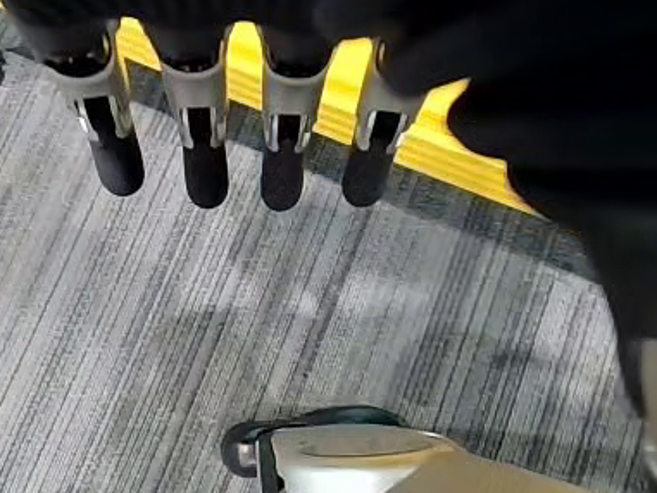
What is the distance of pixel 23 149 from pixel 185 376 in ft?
1.067

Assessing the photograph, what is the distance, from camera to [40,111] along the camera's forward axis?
60.7cm

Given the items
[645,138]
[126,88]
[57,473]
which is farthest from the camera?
[57,473]

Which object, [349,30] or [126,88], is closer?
[349,30]

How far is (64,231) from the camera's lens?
574 millimetres

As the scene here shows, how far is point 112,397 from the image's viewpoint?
53.3cm

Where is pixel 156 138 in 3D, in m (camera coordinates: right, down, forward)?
(-0.202, -0.125, 0.615)

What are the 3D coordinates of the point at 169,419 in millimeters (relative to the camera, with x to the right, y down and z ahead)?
(-173, 187, 533)

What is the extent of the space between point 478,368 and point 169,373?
0.338 meters

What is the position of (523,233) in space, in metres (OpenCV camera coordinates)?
(0.219, -0.011, 0.633)

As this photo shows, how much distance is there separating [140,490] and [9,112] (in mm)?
459

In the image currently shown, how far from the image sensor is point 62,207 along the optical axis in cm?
58.1

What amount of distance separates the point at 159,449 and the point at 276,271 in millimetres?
235

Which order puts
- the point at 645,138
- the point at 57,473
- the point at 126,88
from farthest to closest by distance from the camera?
the point at 57,473
the point at 126,88
the point at 645,138

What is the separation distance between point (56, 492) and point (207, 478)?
165 mm

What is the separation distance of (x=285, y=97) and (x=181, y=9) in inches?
2.37

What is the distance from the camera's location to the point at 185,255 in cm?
58.2

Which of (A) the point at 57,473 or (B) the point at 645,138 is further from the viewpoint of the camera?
(A) the point at 57,473

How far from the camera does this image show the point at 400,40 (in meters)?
0.066

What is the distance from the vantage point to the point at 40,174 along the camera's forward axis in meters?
0.587

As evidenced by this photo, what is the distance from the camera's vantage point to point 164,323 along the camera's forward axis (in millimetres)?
559

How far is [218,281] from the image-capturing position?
578 mm
